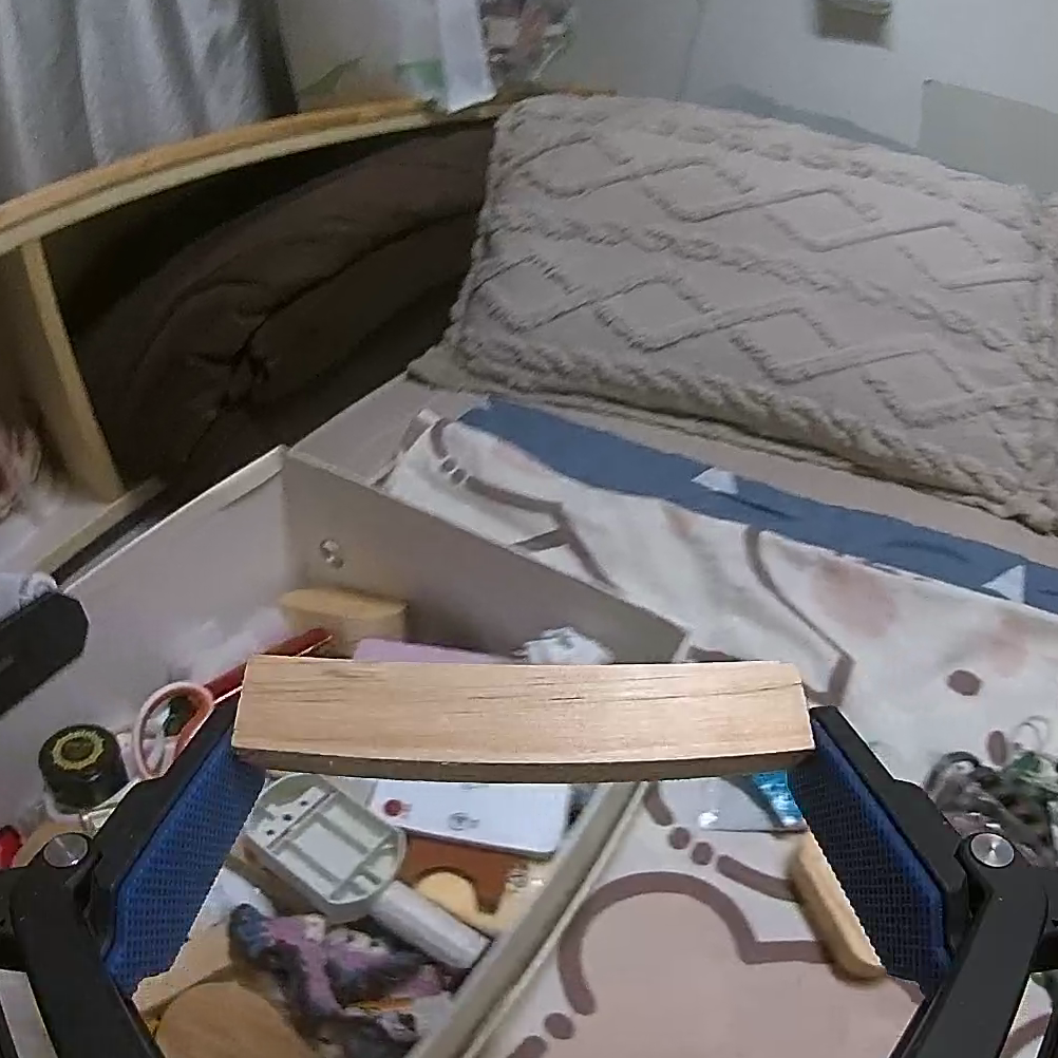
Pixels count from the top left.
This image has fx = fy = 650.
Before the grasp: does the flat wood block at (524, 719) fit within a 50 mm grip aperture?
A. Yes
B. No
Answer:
A. Yes
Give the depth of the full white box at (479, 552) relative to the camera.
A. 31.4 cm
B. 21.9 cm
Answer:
A. 31.4 cm
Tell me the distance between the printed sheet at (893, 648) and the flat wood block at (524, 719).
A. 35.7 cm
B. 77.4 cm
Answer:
A. 35.7 cm
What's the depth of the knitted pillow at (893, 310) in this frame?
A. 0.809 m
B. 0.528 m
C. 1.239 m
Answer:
B. 0.528 m
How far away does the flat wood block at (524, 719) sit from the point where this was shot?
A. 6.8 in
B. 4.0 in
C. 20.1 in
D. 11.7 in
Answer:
B. 4.0 in
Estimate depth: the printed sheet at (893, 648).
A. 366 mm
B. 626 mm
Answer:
A. 366 mm
